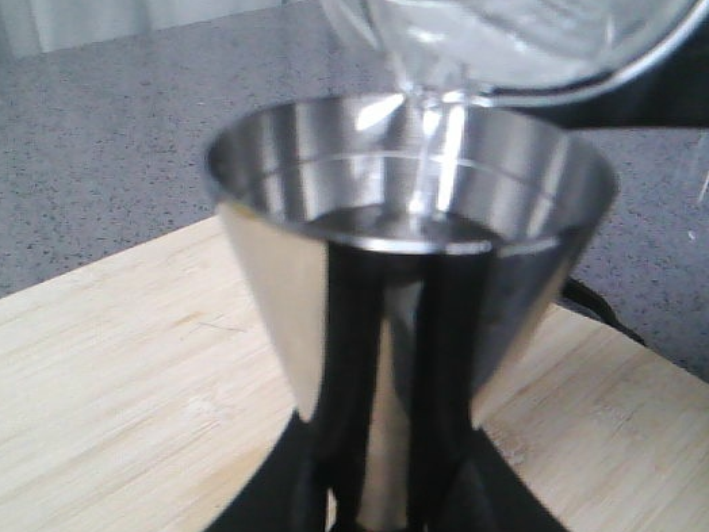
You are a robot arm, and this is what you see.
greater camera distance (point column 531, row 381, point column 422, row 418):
Point column 531, row 381.
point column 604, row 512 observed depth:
0.21m.
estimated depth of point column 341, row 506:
0.08m.
